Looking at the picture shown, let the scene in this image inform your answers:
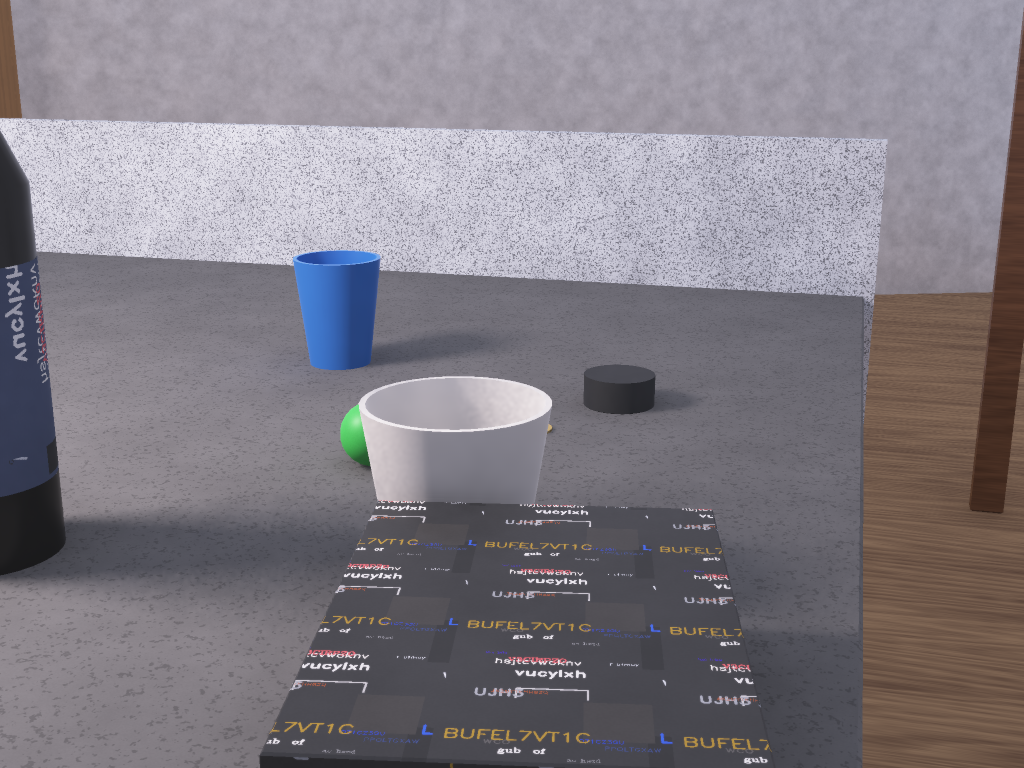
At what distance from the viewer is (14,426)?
23.53 inches

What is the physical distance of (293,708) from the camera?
381 mm

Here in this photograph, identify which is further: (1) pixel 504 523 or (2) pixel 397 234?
(2) pixel 397 234

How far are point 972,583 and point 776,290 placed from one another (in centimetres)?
104.4

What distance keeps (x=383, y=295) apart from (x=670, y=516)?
2.502 feet

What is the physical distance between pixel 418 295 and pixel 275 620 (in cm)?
72.0

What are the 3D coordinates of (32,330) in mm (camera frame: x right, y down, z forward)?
(-232, -26, 601)

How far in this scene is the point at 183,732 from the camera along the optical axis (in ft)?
1.551

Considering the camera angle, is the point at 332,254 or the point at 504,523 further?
the point at 332,254

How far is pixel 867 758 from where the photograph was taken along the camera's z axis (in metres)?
1.583

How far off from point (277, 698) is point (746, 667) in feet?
0.642

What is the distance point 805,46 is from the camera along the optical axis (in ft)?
13.513

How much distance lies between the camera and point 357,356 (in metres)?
0.980

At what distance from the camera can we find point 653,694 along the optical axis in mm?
390

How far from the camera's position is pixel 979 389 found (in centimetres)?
322.1

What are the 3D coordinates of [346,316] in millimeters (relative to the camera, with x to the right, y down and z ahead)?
(-128, -52, 963)

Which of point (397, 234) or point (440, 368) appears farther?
point (397, 234)
